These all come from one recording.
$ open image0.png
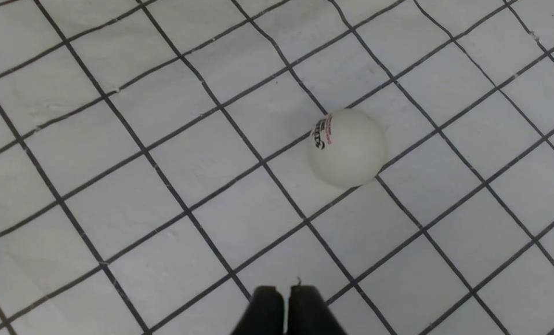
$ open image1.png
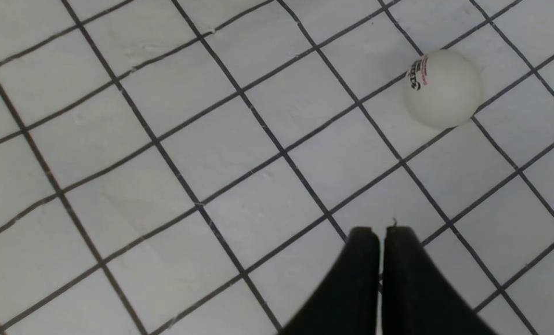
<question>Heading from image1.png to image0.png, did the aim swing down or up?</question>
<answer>Up</answer>
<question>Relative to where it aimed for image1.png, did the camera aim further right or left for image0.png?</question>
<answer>Right</answer>
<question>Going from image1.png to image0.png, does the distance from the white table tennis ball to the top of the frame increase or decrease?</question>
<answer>Increase</answer>
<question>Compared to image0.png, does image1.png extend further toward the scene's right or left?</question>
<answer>Left</answer>
